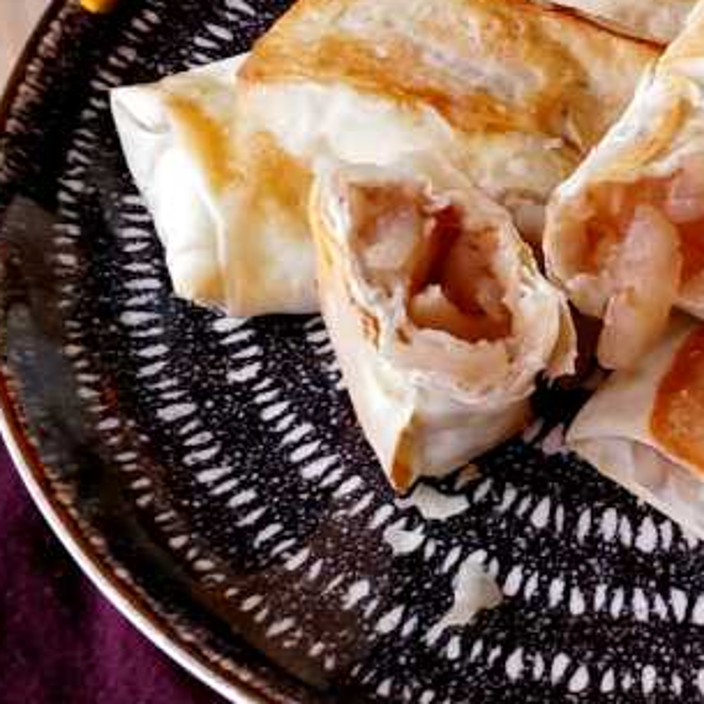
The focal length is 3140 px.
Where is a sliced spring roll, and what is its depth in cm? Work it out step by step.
Position in the image: (365, 114)
Endpoints: (144, 192), (647, 45)
Size in the image = sqrt((647 - 144)**2 + (192 - 45)**2) = 524 px
Physical size ~ 9.3 cm
Depth = focal length * physical size / size in the image = 3140 * 9.3 / 524 = 55.7 cm
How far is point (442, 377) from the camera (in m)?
0.515
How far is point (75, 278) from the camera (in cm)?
57.1
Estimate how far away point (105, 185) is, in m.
0.585
